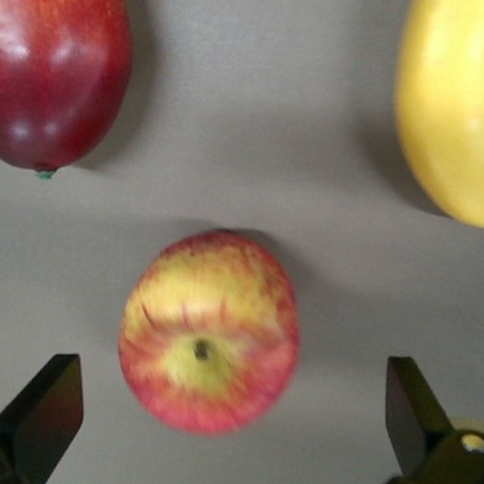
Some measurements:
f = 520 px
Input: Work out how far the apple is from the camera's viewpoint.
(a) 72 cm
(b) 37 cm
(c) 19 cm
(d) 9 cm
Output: (c)
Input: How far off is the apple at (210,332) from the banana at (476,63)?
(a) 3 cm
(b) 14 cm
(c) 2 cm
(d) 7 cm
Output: (b)
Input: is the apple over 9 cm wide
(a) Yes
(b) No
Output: (b)
